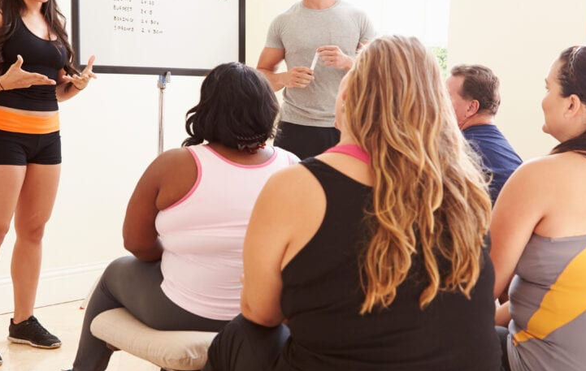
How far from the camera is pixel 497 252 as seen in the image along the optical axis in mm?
1689

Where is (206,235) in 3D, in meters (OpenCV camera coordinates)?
(-0.23, 0.13, 2.16)

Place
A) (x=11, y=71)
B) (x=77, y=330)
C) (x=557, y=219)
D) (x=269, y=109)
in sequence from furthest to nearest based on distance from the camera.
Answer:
(x=77, y=330)
(x=11, y=71)
(x=269, y=109)
(x=557, y=219)

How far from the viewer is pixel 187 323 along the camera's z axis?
7.35 feet

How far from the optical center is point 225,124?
85.0 inches

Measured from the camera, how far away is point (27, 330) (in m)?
3.53

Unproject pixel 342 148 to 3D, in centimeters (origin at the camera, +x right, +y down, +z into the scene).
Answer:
(9, -7, 145)

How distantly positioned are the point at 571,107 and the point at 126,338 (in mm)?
1318

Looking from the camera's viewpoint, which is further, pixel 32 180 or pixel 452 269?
pixel 32 180

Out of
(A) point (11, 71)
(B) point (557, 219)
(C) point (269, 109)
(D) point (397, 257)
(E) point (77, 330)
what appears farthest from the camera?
(E) point (77, 330)

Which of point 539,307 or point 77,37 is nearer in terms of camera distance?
point 539,307

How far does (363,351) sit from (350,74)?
500 mm

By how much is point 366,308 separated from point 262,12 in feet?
13.6

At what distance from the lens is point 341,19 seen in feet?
12.6

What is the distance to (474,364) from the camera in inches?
55.7

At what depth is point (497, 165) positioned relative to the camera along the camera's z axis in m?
2.68

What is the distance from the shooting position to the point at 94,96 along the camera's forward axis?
4443 mm

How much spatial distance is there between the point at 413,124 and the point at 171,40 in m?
2.67

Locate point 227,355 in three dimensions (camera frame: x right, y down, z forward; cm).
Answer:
(-14, 36, 174)

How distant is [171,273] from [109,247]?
251 cm

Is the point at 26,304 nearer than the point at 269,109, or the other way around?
the point at 269,109

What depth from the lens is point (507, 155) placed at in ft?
8.93

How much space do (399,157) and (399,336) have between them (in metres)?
0.31
